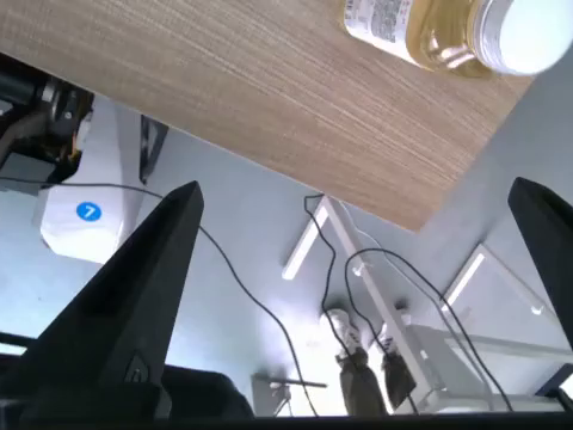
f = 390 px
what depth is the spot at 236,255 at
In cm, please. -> 137.1
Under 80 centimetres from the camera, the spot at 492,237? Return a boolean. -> false
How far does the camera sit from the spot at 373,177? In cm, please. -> 39.5
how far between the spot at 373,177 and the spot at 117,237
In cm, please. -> 78.0
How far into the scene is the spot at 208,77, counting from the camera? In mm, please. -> 318
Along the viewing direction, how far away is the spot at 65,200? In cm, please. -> 93.0
